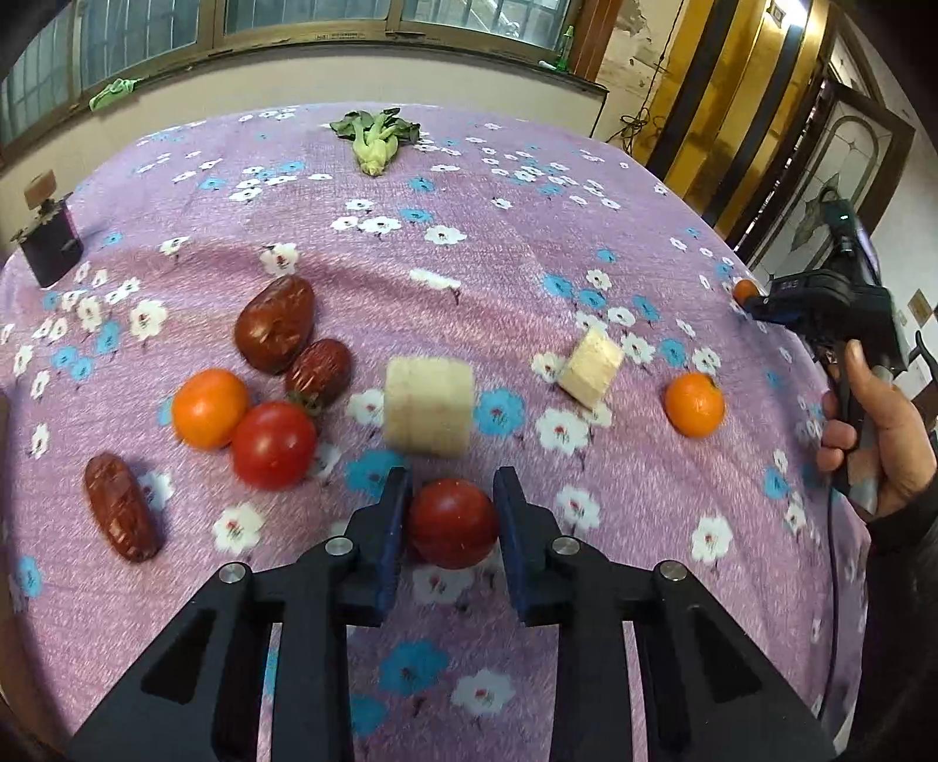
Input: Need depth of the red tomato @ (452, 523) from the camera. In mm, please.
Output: Its depth is about 96 millimetres.
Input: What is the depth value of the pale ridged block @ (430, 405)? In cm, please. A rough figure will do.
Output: The depth is 12 centimetres.
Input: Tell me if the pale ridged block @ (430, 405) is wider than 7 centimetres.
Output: No
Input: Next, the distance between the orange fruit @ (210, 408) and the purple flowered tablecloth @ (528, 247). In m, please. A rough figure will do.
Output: They're about 0.22 metres apart.
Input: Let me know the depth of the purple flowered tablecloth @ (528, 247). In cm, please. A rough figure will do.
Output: The depth is 23 centimetres.
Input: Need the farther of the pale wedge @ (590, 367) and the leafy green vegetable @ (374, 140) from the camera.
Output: The more distant is the leafy green vegetable.
